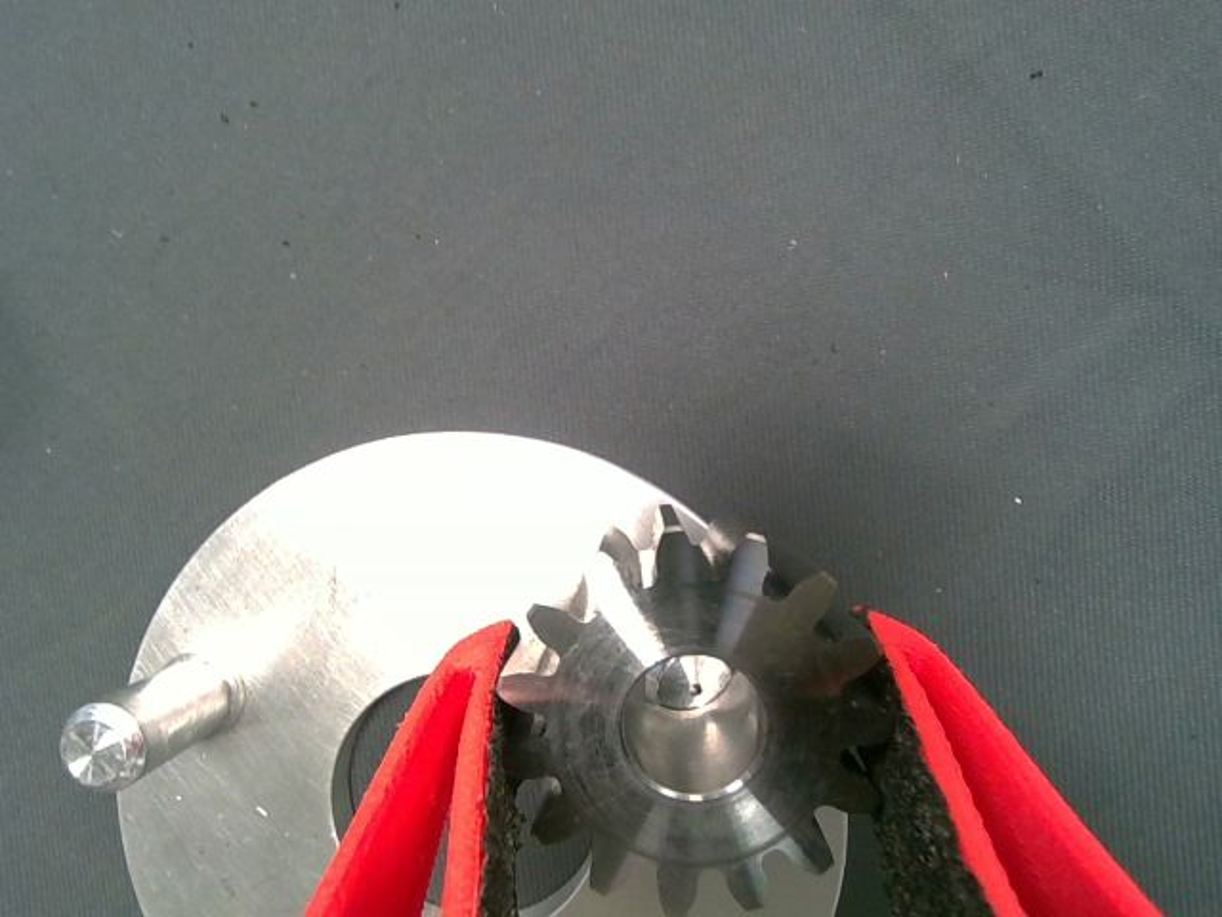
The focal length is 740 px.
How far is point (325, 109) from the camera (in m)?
0.133
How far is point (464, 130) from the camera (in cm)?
13.1
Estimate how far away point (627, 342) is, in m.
0.131
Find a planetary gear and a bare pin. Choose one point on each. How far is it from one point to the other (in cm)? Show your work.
Planetary gear: at (692, 719), depth ≈ 7.8 cm
Bare pin: at (142, 723), depth ≈ 11.3 cm
Offset across the image ≈ 8.2 cm
Depth offset = 11.3 − 7.8 = 3.5 cm
Total distance = √(offset across the image² + depth offset²) = √(8.2² + 3.5²) = 8.9 cm
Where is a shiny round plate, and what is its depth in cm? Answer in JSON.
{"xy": [361, 554], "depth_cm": 13.0}
